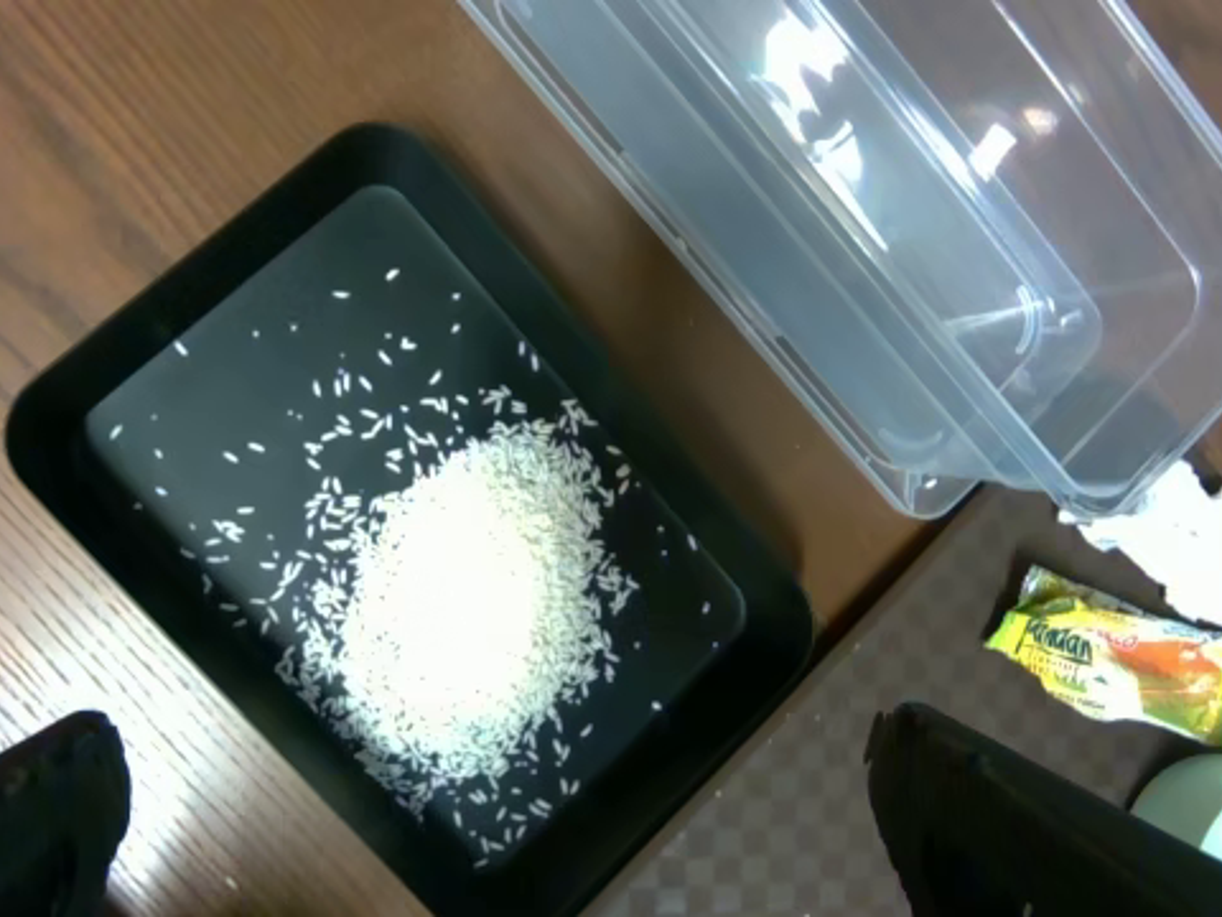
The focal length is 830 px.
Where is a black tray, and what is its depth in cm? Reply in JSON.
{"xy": [184, 385], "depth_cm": 32.6}
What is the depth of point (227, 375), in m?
0.328
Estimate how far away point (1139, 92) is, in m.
0.295
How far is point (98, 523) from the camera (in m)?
0.319
